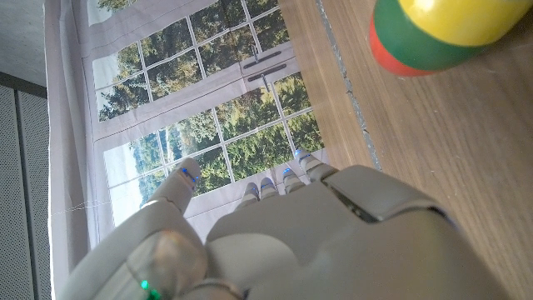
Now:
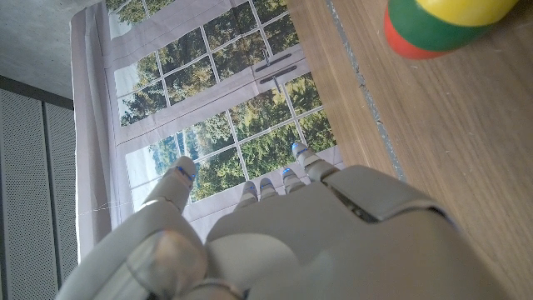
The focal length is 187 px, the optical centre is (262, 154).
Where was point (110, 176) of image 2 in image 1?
[86, 174]
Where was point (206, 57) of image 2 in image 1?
[192, 51]
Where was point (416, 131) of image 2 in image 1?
[402, 145]
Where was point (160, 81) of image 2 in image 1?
[142, 74]
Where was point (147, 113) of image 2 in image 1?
[128, 108]
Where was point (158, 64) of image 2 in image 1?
[141, 56]
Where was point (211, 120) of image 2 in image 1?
[196, 118]
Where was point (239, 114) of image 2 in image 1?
[225, 112]
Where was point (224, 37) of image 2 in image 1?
[211, 30]
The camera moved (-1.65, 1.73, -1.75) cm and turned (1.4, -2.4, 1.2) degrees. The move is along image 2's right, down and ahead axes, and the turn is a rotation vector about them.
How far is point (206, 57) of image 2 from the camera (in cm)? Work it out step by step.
In image 1: (192, 51)
Lens distortion: small, but non-square pixels can throw off triangulation
Depth ~ 66.9 cm
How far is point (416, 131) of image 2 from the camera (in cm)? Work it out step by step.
In image 1: (402, 145)
Lens distortion: small
Corrected for the turn = (402, 145) rotated by (-1.4, 2.4, -1.2) degrees = (414, 146)
Parallax in y = 146 - 131 = 15 px
Pixels from centre = 146 - 154 = -8 px
Depth = (focal length * move down - pixels from centre * move ahead) / parallax = (187 * 1.73 - (-8) * (-1.75)) / 15 = (323.51 - 14) / 15 = 309.51 / 15 = 20.6 cm
